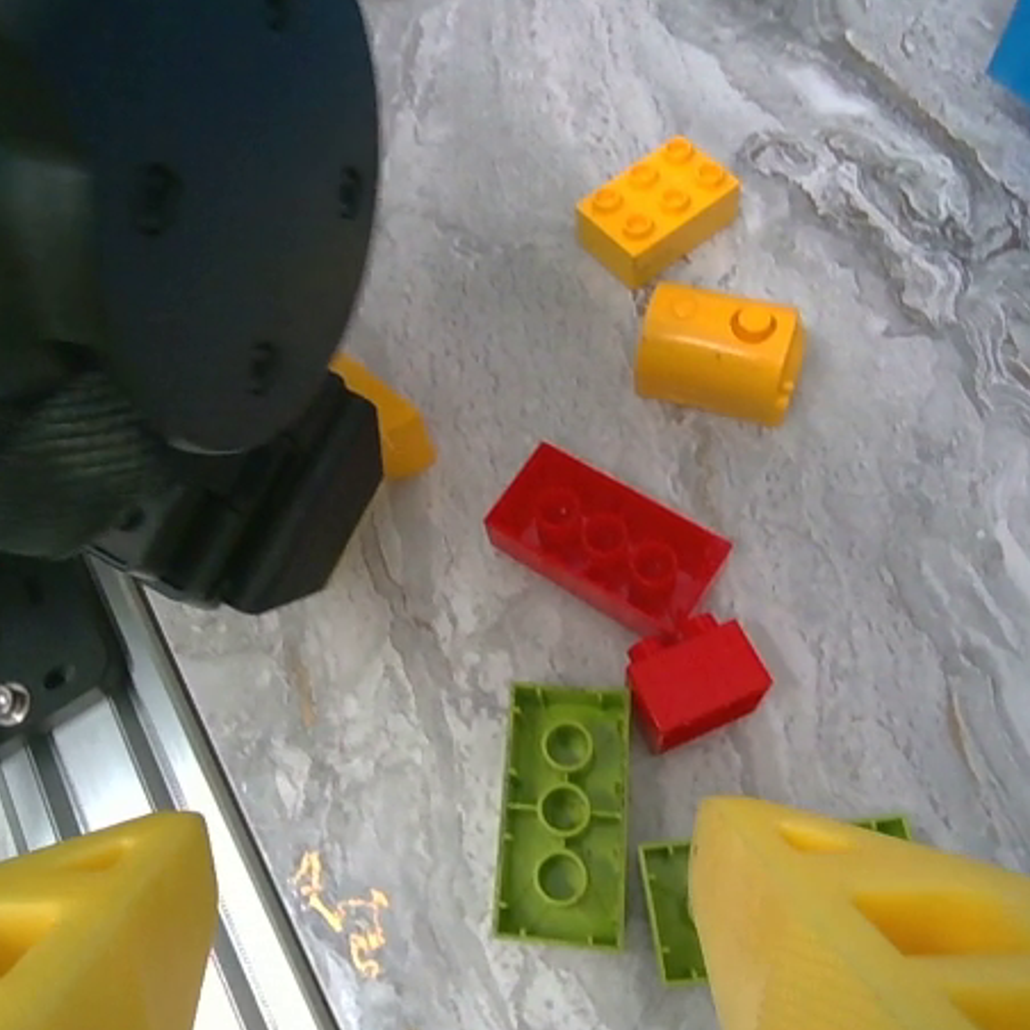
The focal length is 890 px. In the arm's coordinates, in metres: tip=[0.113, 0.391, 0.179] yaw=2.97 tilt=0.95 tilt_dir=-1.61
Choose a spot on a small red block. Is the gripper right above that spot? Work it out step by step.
Small red block: at (698, 680)
Spot straight below the gripper: (553, 924)
Gap right in the picture ~ 0.041 m
Gap up in the picture ~ 0.054 m
Picture right, in the arm's axes = (cos(yaw), sin(yaw)) = (cos(2.97), sin(2.97)) = (-0.985, 0.171)
Picture up, in the arm's axes = (-sin(yaw), cos(yaw)) = (-0.171, -0.985)
Move = gap right * picture right + gap up * picture up = 0.041 * (-0.985, 0.171) + 0.054 * (-0.171, -0.985) = (-0.050, -0.046) m
New position = tip + move = (0.113, 0.391) + (-0.050, -0.046) = (0.063, 0.345) m
Distance to move = sqrt((-0.050)**2 + (-0.046)**2) = 0.068 m
Lined up (within 0.02 m)? 0.068 >= 0.02, so no
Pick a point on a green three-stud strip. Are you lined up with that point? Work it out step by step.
Green three-stud strip: at (566, 807)
Spot straight below the gripper: (553, 924)
Gap right in the picture ~ 0.005 m
Gap up in the picture ~ 0.027 m
Picture right, in the arm's axes = (cos(yaw), sin(yaw)) = (cos(2.97), sin(2.97)) = (-0.985, 0.171)
Picture up, in the arm's axes = (-sin(yaw), cos(yaw)) = (-0.171, -0.985)
Move = gap right * picture right + gap up * picture up = 0.005 * (-0.985, 0.171) + 0.027 * (-0.171, -0.985) = (-0.010, -0.026) m
New position = tip + move = (0.113, 0.391) + (-0.010, -0.026) = (0.103, 0.365) m
Distance to move = sqrt((-0.010)**2 + (-0.026)**2) = 0.028 m
Lined up (within 0.02 m)? 0.028 >= 0.02, so no
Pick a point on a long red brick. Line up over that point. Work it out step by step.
Long red brick: at (605, 534)
Spot straight below the gripper: (553, 924)
Gap right in the picture ~ 0.023 m
Gap up in the picture ~ 0.101 m
Picture right, in the arm's axes = (cos(yaw), sin(yaw)) = (cos(2.97), sin(2.97)) = (-0.985, 0.171)
Picture up, in the arm's axes = (-sin(yaw), cos(yaw)) = (-0.171, -0.985)
Move = gap right * picture right + gap up * picture up = 0.023 * (-0.985, 0.171) + 0.101 * (-0.171, -0.985) = (-0.040, -0.096) m
New position = tip + move = (0.113, 0.391) + (-0.040, -0.096) = (0.073, 0.295) m
Distance to move = sqrt((-0.040)**2 + (-0.096)**2) = 0.104 m
Lined up to begin with (within 0.02 m)? 0.104 >= 0.02, so no
